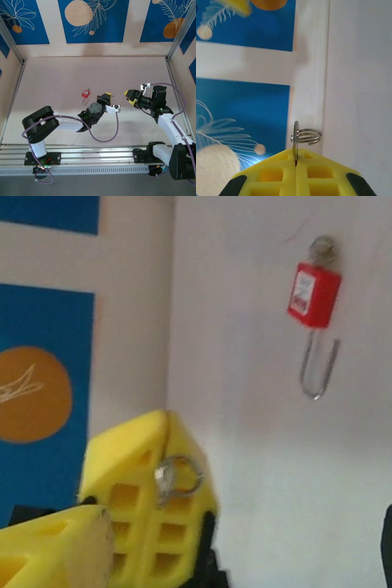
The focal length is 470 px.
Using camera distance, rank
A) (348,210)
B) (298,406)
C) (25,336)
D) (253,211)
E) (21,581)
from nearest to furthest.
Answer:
(21,581) → (348,210) → (298,406) → (253,211) → (25,336)

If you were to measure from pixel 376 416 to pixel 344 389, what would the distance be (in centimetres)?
4.2

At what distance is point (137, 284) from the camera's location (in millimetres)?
876

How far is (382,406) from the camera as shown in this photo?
304 mm

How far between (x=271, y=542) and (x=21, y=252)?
653 mm

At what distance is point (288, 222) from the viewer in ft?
1.425

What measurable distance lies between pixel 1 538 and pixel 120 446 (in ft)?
0.305

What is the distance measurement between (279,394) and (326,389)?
80 mm

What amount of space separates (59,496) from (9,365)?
0.770 ft

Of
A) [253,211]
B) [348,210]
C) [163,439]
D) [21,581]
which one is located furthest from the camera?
[253,211]

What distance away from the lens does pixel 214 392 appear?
0.614 metres

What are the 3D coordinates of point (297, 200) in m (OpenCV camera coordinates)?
(0.095, -0.180, 0.418)

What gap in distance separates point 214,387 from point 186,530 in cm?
44.6

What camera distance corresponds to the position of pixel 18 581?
6.8 centimetres

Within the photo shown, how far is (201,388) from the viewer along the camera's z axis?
662 millimetres

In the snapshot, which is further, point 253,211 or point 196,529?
point 253,211

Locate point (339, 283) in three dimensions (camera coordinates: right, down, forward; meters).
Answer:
(0.112, -0.085, 0.351)

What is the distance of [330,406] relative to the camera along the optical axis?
36.2 centimetres

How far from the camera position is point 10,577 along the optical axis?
0.077 m

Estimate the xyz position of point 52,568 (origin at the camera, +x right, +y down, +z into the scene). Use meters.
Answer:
(-0.021, 0.026, 0.072)

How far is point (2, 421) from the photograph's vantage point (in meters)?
0.803

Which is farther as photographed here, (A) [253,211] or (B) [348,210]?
(A) [253,211]

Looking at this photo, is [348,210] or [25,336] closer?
[348,210]
